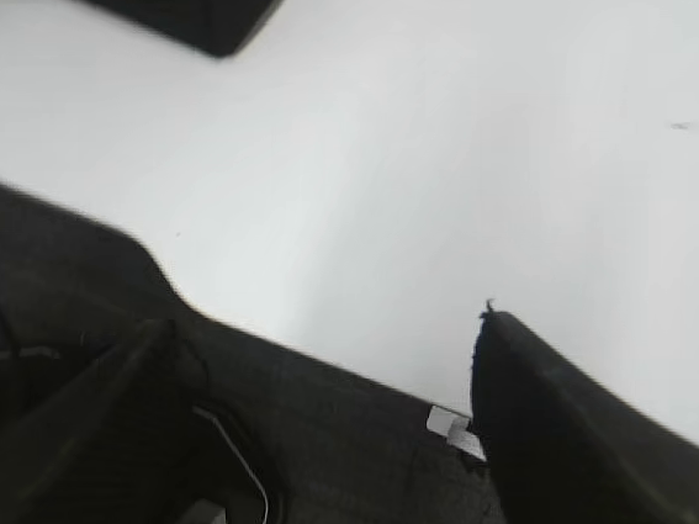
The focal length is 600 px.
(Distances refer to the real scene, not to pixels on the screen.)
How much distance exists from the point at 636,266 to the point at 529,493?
239 mm

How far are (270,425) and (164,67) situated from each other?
0.771m

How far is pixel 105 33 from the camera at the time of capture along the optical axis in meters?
0.323

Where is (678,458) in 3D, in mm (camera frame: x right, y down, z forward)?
(39, 23, 74)

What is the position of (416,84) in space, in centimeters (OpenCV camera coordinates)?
(3.6, -9.5, 32.2)

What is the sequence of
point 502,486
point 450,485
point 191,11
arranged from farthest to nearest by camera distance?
point 450,485, point 191,11, point 502,486

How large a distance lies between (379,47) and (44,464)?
0.295 metres

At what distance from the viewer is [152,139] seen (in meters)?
0.312

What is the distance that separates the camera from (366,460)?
100.2 centimetres

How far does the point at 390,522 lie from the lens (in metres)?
0.990

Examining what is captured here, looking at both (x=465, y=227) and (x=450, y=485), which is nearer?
(x=465, y=227)

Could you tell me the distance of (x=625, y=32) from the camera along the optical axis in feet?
1.084

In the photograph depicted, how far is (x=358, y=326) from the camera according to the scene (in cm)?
29.6

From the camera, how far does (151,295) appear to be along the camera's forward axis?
98.5cm

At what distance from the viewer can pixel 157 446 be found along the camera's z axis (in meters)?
0.106

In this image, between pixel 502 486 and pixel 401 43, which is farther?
pixel 401 43

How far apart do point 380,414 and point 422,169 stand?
0.765 meters

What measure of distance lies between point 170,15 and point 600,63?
0.227m

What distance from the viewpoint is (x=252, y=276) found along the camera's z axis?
299 mm

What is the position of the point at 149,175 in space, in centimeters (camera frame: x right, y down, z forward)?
(-10.3, -4.4, 30.8)

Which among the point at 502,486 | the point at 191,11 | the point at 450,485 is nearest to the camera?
the point at 502,486

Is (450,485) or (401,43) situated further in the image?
(450,485)

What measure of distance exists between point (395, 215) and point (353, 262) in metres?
0.033
